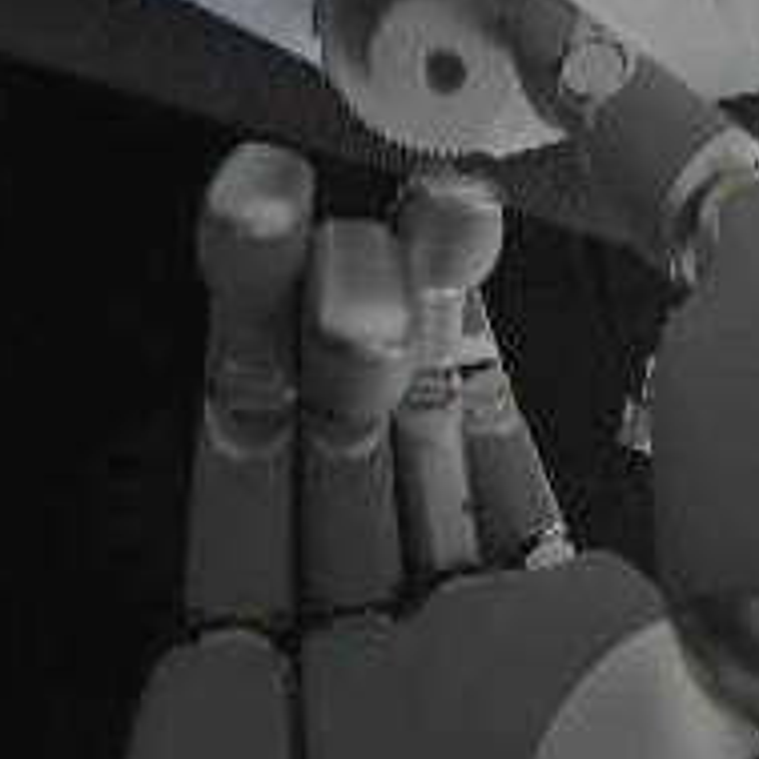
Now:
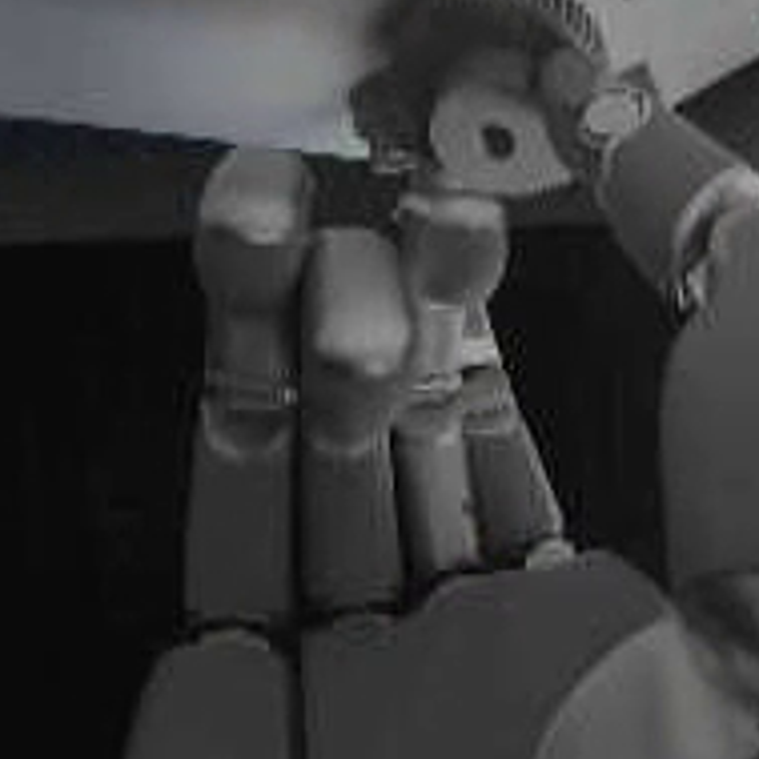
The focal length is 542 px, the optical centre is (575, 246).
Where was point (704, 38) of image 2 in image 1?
[688, 54]
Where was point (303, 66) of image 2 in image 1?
out of view
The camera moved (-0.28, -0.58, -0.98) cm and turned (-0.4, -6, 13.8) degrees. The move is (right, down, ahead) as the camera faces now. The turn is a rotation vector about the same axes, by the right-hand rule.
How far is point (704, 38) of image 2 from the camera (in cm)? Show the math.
In image 1: (688, 54)
Lens distortion: too large to triangulate
Estimated depth ≈ 21.3 cm
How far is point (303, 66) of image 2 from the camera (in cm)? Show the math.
In image 1: out of view, so can't triangulate
Estimated depth ≈ 13.0 cm
